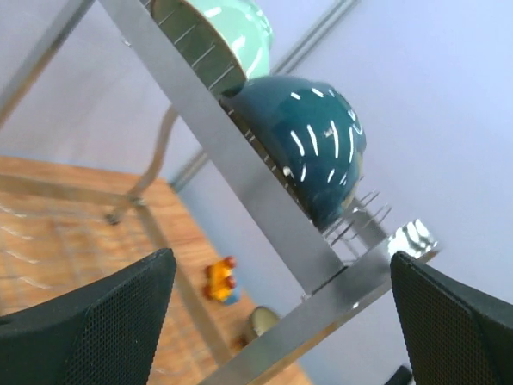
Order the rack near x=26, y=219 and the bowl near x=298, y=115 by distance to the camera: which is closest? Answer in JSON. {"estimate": "bowl"}
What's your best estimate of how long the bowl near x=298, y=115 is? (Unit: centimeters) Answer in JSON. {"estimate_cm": 10.1}
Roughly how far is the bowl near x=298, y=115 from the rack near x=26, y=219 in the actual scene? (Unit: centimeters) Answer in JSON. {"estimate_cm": 50.0}
